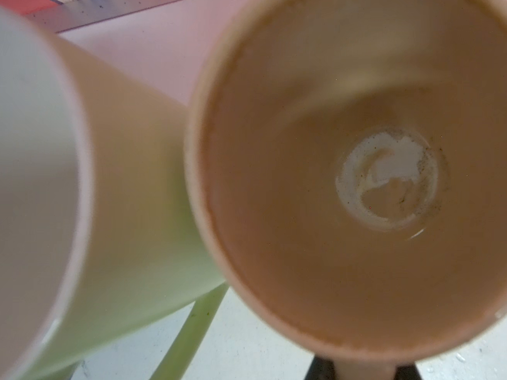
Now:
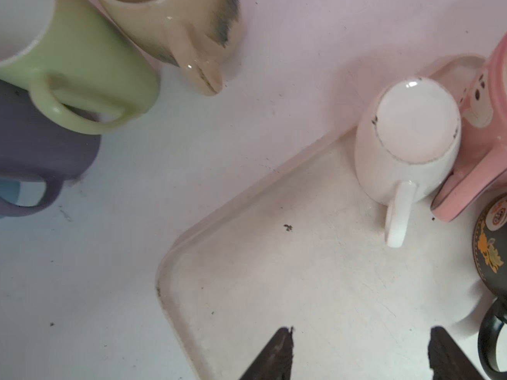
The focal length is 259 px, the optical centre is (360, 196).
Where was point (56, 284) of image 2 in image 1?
out of view
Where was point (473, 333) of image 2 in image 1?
out of view
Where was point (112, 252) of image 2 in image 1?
out of view
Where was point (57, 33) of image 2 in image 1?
[74, 349]
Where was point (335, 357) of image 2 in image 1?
out of view
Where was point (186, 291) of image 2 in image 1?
out of view
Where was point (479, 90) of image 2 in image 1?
out of view
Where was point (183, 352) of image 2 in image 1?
out of view
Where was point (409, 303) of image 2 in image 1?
out of view
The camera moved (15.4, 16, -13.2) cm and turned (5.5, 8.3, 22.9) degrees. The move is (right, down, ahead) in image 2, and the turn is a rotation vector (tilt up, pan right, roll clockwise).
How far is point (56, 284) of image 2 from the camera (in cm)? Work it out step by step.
In image 1: out of view, so can't triangulate
Estimated depth: about 25.1 cm
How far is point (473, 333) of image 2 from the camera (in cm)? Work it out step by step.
In image 1: out of view, so can't triangulate
Estimated depth: about 23.7 cm
